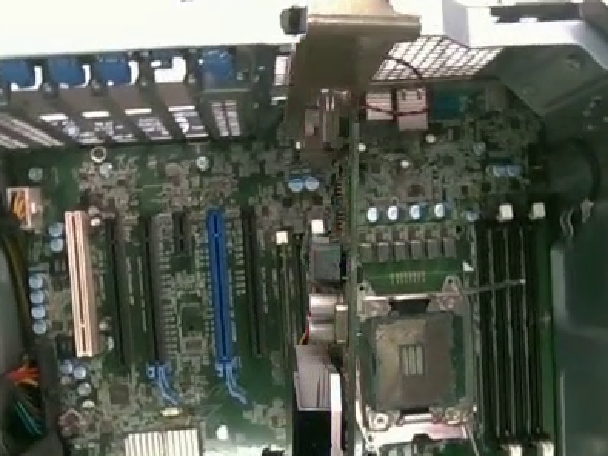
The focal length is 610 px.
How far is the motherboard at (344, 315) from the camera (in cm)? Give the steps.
Physical size ≈ 31.7 cm
Endpoints: (35, 334), (548, 303)
Apparent size = sqrt((548 - 35)^2 + (334 - 303)^2) = 514 px
Depth = focal length * physical size / apparent size = 610 * 31.7 / 514 = 37.6 cm
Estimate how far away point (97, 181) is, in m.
0.36
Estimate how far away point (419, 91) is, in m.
0.34
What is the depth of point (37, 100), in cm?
26.2
